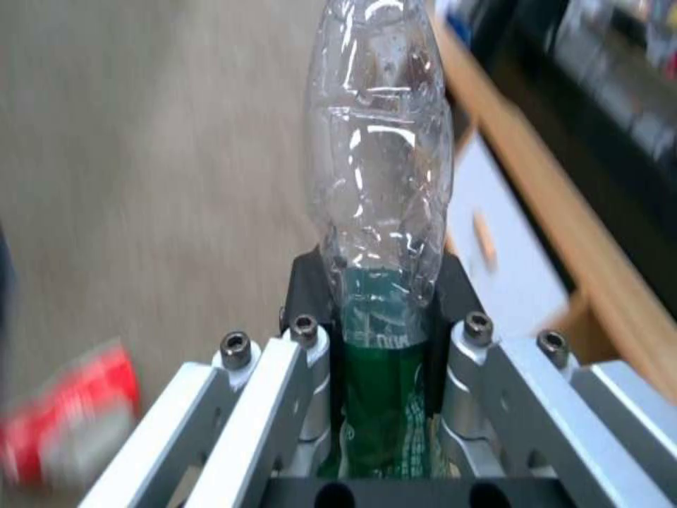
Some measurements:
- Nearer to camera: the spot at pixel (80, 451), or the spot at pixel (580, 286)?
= spot at pixel (80, 451)
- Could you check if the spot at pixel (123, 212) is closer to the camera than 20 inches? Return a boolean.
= False
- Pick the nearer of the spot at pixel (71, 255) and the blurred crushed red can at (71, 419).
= blurred crushed red can at (71, 419)
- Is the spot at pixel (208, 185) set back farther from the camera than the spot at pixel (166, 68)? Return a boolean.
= False
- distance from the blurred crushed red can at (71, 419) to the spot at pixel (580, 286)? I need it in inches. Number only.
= 33.4
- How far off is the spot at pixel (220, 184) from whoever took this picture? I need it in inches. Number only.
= 34.6
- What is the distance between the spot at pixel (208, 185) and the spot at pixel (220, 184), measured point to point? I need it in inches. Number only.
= 1.2
